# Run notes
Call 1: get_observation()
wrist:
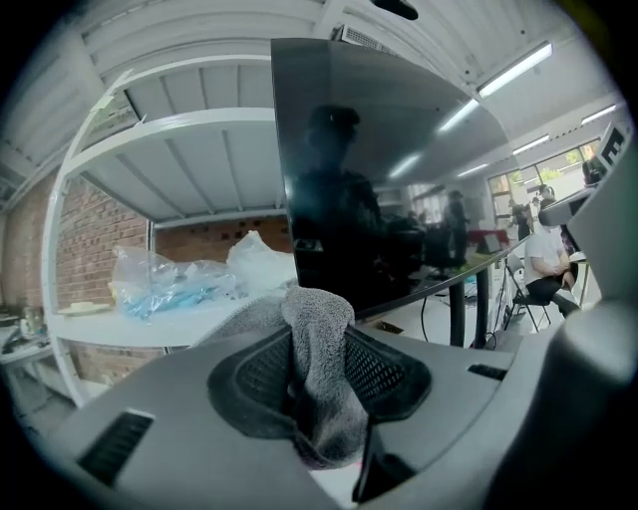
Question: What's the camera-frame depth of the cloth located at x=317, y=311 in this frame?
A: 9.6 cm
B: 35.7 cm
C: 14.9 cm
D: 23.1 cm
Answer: A

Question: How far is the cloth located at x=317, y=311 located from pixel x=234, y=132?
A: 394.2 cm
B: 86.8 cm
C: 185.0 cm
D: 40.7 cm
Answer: D

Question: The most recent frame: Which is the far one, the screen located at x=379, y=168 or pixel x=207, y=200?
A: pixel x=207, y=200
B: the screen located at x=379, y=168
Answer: A

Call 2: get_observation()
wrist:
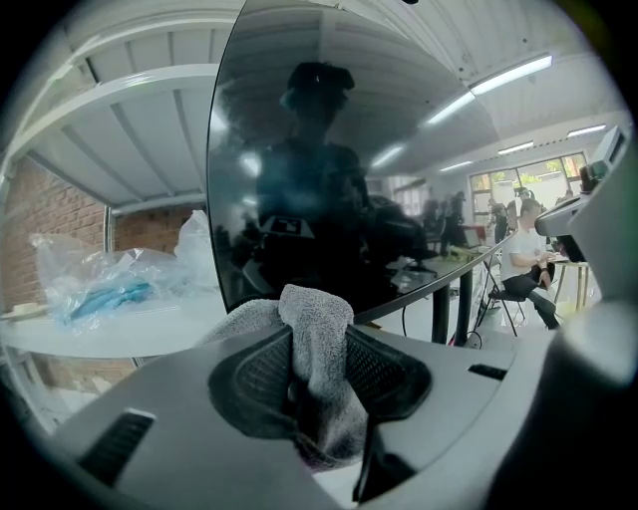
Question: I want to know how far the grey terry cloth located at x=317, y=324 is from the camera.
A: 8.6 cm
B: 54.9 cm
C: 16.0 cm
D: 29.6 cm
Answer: A

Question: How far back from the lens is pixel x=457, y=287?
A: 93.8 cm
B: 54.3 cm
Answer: A

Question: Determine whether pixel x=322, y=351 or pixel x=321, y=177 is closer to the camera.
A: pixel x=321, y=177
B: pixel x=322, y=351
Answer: B

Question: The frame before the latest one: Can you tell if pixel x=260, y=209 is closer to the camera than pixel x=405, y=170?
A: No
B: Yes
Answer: A

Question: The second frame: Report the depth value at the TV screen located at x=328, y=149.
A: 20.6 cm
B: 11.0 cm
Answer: B

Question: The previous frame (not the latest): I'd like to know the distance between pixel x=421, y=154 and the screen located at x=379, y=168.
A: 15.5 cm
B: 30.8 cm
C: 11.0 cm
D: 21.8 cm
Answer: C

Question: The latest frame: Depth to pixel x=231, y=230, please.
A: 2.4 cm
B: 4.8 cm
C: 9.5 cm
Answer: C

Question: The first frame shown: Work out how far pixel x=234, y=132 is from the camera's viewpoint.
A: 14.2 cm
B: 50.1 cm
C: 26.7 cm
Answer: C

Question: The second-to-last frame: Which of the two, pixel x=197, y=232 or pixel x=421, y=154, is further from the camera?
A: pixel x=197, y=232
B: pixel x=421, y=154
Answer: A

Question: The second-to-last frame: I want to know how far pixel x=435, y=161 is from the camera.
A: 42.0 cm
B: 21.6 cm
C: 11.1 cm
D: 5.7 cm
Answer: B

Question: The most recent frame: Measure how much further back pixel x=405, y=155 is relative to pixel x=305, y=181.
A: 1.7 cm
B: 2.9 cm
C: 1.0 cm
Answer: B

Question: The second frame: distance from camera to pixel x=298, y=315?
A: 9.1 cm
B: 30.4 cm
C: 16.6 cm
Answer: A

